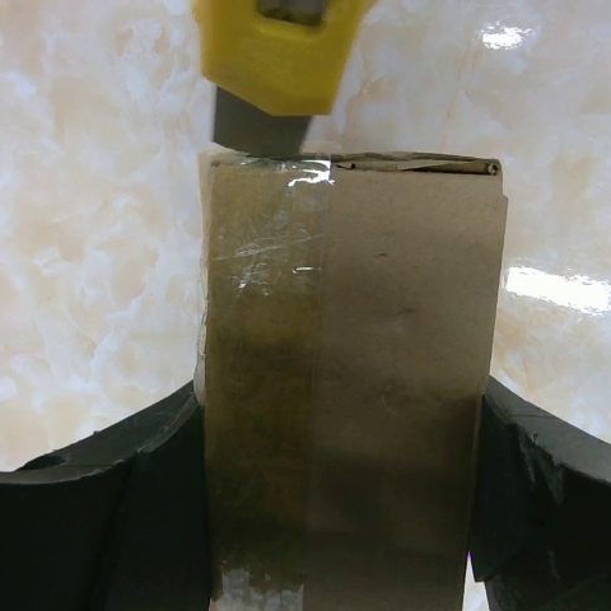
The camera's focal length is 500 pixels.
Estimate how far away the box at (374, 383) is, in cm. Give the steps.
True span ≈ 6.1 cm
Edge pixels: (196, 375), (483, 389)
Span in pixels = √((483 - 196)² + (389 - 375)²) = 287 px
Depth = focal length × true span / span in pixels = 500 × 6.1 / 287 = 10.6 cm
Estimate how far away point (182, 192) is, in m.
0.22
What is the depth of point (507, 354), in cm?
20.2
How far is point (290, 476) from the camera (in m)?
0.11
